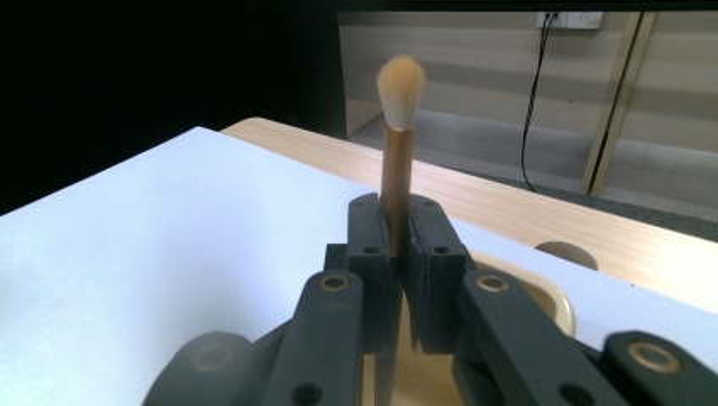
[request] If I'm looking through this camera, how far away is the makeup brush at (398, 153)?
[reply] ~91 millimeters.
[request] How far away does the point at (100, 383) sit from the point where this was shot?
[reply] ~240 millimeters.
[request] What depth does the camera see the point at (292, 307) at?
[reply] ~273 millimeters.
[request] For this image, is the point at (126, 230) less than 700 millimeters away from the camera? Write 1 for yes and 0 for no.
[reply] 1
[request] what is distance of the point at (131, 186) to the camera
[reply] ~454 millimeters.
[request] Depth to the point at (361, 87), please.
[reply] ~1717 millimeters.
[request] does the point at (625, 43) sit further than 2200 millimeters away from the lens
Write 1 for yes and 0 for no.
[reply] 0
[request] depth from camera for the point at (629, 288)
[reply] ~250 millimeters.
